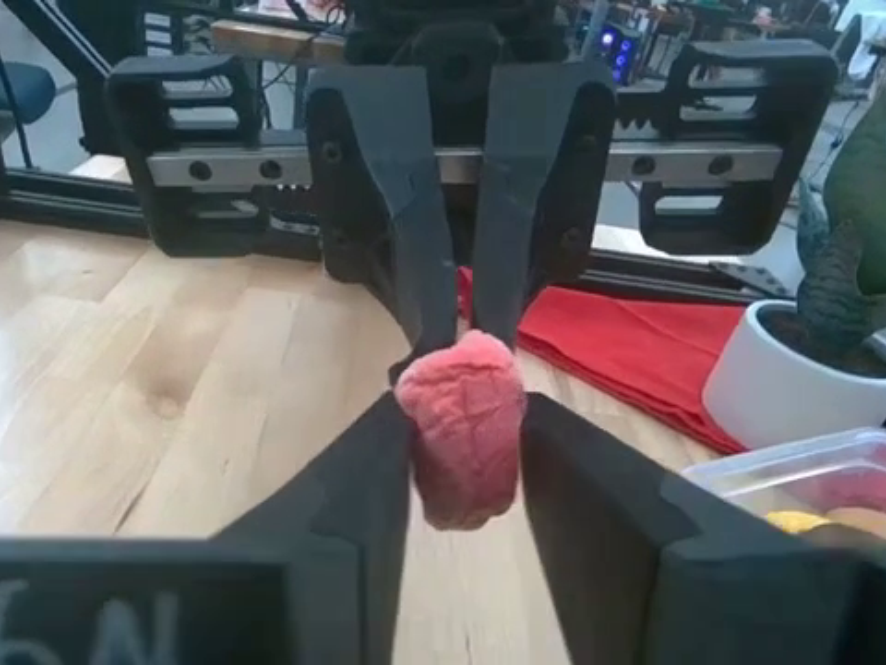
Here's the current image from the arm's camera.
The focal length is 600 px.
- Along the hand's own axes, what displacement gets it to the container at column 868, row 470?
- 24.0 cm right, 12.7 cm down and 17.3 cm forward.
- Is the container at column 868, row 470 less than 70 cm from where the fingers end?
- Yes.
